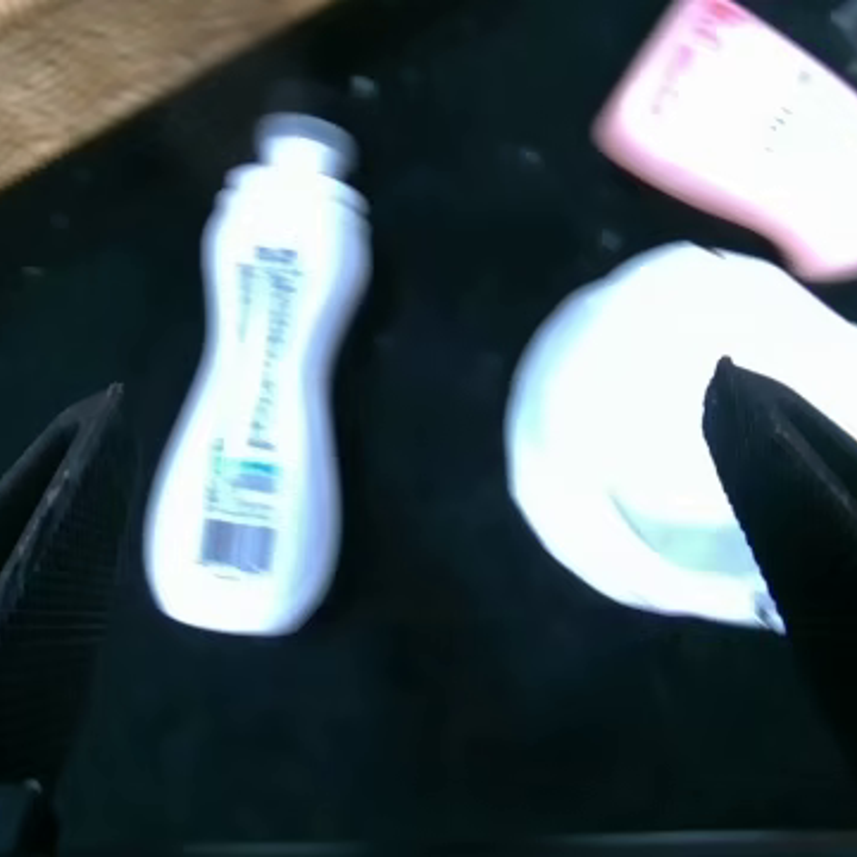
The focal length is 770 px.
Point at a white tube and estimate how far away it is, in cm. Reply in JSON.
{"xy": [258, 405], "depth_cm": 19.6}
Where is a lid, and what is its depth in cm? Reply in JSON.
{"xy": [684, 441], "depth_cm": 20.2}
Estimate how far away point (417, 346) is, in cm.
23.3
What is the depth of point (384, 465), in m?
0.229
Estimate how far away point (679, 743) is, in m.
0.226
